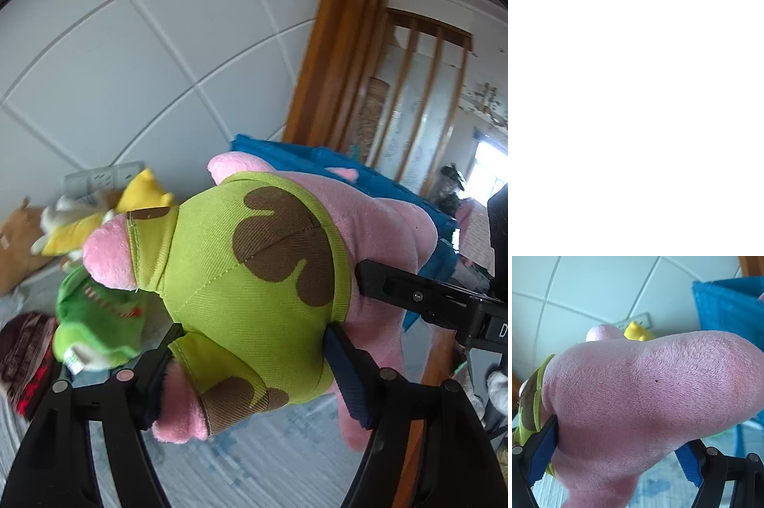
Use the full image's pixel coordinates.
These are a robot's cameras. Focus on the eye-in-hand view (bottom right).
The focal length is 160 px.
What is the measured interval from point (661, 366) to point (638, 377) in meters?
0.01

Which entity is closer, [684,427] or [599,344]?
[684,427]

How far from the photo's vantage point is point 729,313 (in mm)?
296

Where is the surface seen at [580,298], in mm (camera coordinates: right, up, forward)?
(-262, 394, 642)

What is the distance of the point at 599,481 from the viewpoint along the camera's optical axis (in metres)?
0.09

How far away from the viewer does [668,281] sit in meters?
0.65

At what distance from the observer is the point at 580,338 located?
76.1cm

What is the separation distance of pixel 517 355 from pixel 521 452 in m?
0.98

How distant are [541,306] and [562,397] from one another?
775mm

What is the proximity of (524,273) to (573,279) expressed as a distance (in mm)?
278

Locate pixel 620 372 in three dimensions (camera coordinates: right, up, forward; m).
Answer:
(-0.010, 0.005, 0.090)

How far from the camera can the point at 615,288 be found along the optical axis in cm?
64.3

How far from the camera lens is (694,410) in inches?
2.99

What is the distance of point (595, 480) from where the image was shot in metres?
0.09

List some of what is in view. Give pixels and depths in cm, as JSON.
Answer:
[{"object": "tiled wall", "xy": [593, 275], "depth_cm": 58.7}]

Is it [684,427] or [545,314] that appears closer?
[684,427]

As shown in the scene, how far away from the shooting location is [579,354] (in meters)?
0.11

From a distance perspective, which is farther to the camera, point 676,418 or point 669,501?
point 669,501
